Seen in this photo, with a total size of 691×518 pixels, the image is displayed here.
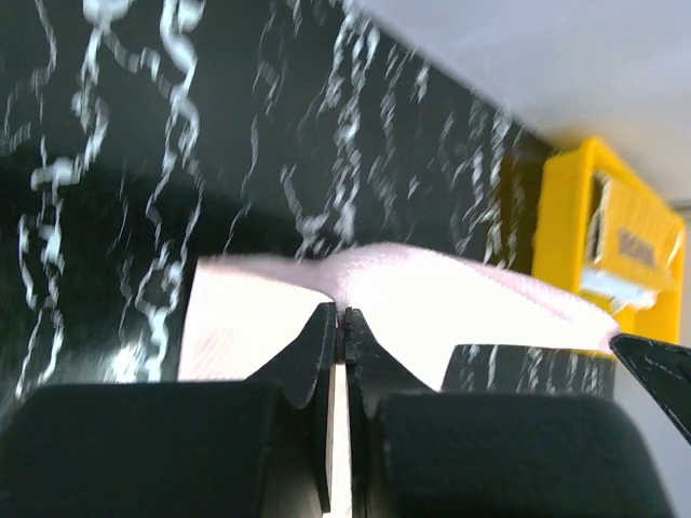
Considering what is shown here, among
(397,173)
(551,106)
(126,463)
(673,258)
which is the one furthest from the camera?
(673,258)

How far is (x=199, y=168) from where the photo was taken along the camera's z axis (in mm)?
270

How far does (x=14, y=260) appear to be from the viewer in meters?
0.213

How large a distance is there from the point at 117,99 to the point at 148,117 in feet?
0.060

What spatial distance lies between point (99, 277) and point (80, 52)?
0.411 feet

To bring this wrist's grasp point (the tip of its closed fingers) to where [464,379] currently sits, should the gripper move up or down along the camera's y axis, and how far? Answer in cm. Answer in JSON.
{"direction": "down", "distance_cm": 10.2}

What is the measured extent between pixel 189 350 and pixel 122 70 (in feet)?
0.564

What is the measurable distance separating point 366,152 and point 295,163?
2.83 inches

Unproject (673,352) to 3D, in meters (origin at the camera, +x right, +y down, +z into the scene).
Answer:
(0.204, 0.056, 0.260)

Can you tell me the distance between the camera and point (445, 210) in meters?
0.418

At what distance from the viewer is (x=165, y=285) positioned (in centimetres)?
25.8

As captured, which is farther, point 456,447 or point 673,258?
point 673,258

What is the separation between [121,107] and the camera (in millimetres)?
243

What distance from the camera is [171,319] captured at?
260 millimetres

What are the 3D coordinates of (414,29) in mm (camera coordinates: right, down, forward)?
(60, -208, 372)

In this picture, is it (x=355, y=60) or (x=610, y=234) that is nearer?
(x=355, y=60)

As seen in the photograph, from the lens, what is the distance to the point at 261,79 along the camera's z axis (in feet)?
0.973

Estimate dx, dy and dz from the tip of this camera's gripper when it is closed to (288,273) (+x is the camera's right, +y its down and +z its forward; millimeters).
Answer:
(-40, -12, 154)

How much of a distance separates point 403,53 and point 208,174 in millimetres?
223

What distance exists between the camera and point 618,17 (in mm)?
321

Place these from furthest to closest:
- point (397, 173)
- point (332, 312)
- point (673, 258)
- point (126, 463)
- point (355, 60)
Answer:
point (673, 258), point (397, 173), point (355, 60), point (332, 312), point (126, 463)

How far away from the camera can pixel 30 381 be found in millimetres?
217

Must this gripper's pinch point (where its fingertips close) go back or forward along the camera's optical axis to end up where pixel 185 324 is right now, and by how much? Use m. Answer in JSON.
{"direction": "forward", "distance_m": 0.116}

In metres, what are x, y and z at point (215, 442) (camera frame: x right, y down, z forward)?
(-0.010, 0.013, 0.031)

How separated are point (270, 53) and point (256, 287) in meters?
0.168

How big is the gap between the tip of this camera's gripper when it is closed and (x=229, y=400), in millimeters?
116

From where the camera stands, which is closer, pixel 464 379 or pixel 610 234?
pixel 464 379
